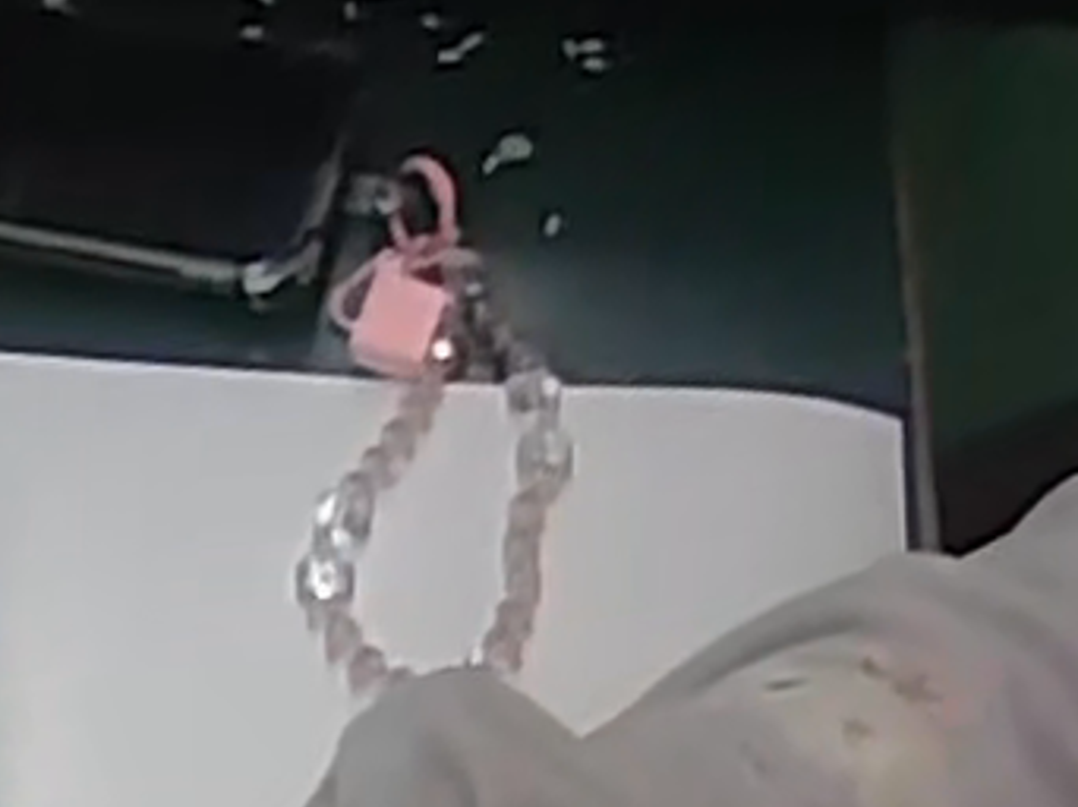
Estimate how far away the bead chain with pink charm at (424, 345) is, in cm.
47.6
